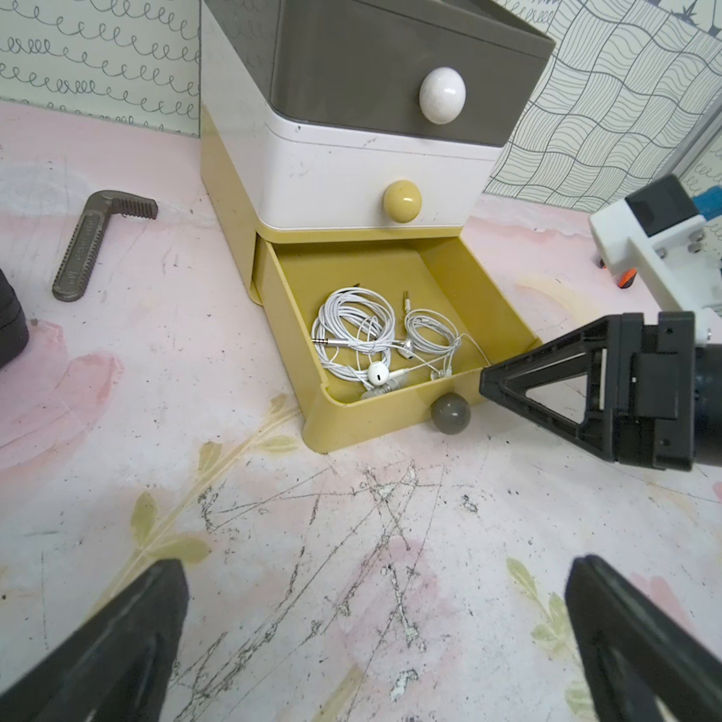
Is the width of the white knob at pixel <442, 88> above 1 cm?
(A) Yes
(B) No
Answer:
A
Along the viewing direction, how far away is the dark ball knob at pixel <450, 407>?
(A) 29 cm
(B) 15 cm
Answer:
A
depth from camera for the white knob at pixel <442, 88>
(A) 15 cm
(B) 24 cm
Answer:
B
